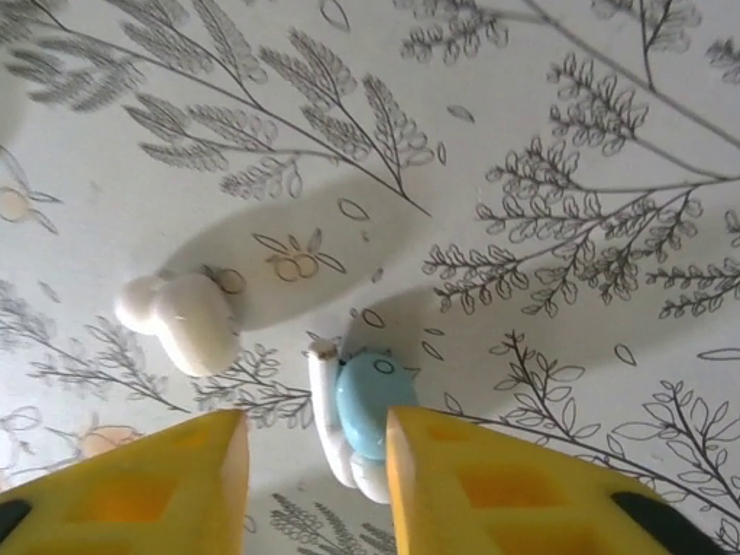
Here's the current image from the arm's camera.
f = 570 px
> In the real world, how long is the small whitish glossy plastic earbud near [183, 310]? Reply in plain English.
The length of the small whitish glossy plastic earbud near [183, 310] is about 0.026 meters.
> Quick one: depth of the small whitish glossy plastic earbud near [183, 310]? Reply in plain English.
By my estimate, the small whitish glossy plastic earbud near [183, 310] is 0.111 meters from the camera.
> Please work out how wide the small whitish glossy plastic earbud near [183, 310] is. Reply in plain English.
From the image, the width of the small whitish glossy plastic earbud near [183, 310] is estimated at 0.016 meters.
